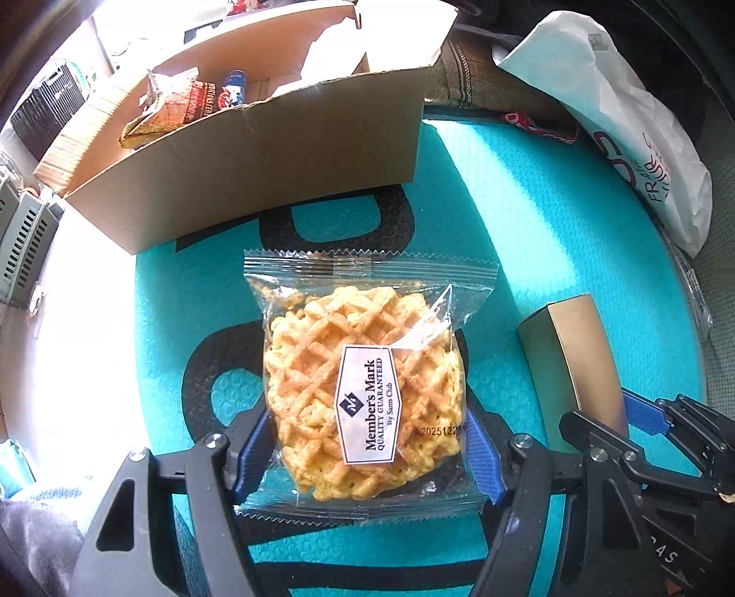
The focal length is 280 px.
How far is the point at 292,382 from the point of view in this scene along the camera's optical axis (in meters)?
0.089

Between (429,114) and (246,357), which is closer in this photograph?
(246,357)

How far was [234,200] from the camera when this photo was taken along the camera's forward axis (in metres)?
0.151

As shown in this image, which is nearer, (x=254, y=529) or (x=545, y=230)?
(x=254, y=529)

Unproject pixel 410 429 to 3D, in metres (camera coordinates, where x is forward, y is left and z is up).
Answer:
(0.090, -0.015, -0.041)

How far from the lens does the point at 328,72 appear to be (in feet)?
0.546

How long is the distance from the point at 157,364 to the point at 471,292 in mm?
186

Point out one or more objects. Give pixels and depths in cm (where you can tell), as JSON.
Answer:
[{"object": "clear waffle-snack packet", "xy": [363, 381]}, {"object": "cardboard box", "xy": [257, 161], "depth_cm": 12.6}]

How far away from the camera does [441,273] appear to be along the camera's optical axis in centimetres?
11.5

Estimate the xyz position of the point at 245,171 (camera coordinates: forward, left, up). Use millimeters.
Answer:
(131, 66, 76)

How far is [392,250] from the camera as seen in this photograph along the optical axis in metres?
0.172

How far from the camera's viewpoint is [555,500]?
0.125m

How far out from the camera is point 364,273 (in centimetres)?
11.0

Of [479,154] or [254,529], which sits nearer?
[254,529]

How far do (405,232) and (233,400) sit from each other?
0.480 ft

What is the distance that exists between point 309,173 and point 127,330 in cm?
17.0

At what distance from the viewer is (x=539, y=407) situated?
14.8 centimetres

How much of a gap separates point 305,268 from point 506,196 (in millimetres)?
181
